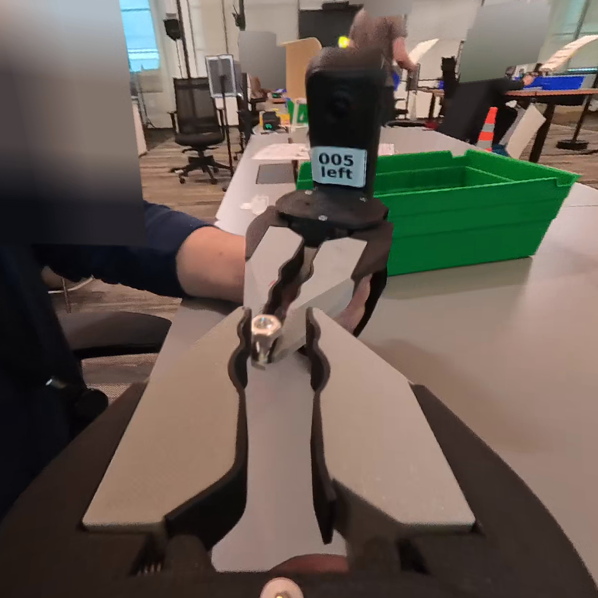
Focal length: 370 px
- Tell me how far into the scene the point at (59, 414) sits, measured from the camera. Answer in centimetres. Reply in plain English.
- It's about 29.9 cm away.
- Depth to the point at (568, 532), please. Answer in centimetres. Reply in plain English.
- The point at (568, 532) sits about 19.7 cm away.
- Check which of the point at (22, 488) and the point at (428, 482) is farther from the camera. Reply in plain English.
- Probably the point at (22, 488).
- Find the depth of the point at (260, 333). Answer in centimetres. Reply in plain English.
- Estimated at 16.4 cm.
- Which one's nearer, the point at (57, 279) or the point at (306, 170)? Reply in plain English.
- Closer: the point at (306, 170)
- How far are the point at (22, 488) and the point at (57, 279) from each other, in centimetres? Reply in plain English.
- Roughly 225.2 cm in a straight line.
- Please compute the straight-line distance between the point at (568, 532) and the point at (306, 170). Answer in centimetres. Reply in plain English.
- Somewhere around 51.9 cm.
